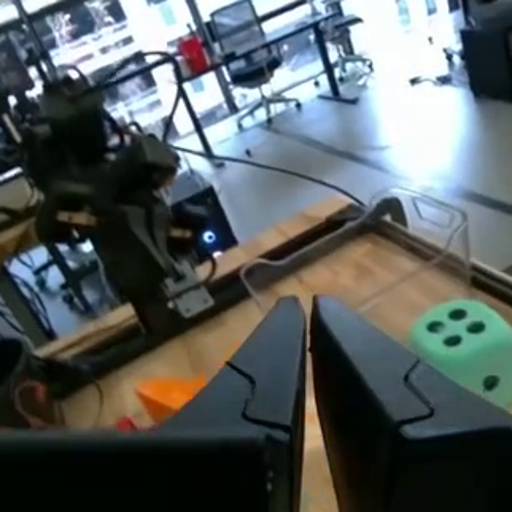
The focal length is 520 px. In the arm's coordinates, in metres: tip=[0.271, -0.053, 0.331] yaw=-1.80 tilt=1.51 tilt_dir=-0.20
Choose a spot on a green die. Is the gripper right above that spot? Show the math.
Green die: at (465, 341)
Spot straight below the gripper: below the picture
Error right in the picture ≈ 0.068 m
Error up in the picture ≈ 0.287 m
Picture right, in the arm's axes = (cos(yaw), sin(yaw)) = (cos(-1.80), sin(-1.80)) = (-0.227, -0.974)
Picture up, in the arm's axes = (-sin(yaw), cos(yaw)) = (0.974, -0.227)
Move = error right × picture right + error up × picture up = 0.068 × (-0.227, -0.974) + 0.287 × (0.974, -0.227) = (0.264, -0.131) m
Target = tip + move = (0.271, -0.053) + (0.264, -0.131) = (0.535, -0.184) m
Length of the move = √(0.264² + (-0.131)²) = 0.295 m
Lined up (within 0.02 m)? 0.295 ≥ 0.02, so no
